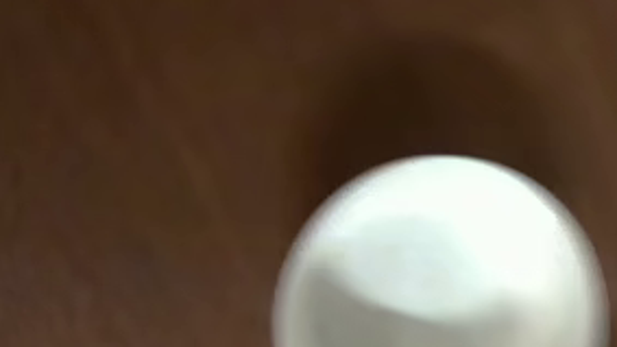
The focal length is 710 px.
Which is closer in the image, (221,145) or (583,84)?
(221,145)

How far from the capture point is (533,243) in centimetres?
26.9

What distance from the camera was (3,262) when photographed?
10.95 inches

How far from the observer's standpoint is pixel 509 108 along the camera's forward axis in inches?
12.29

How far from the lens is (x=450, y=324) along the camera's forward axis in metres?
0.29

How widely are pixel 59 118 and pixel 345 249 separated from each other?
0.12 m

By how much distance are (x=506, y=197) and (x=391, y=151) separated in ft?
0.19

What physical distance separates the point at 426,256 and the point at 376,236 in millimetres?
23

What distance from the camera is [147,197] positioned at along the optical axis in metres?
0.29

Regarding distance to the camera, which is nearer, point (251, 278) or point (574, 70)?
point (251, 278)

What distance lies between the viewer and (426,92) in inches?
12.09

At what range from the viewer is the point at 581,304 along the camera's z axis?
255 millimetres

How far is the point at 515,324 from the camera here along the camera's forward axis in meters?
0.28

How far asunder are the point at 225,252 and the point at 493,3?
0.527ft

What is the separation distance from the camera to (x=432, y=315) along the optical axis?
0.29 m

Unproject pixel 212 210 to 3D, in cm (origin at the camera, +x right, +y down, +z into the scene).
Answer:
(-3.6, 1.5, 29.0)

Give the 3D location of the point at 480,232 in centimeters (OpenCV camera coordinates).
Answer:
(7.1, 2.4, 28.5)

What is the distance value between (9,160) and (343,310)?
0.440ft

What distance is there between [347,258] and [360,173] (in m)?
0.04

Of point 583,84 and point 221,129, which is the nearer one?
point 221,129

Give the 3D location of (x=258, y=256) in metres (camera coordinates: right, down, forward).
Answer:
(-0.019, 0.033, 0.289)
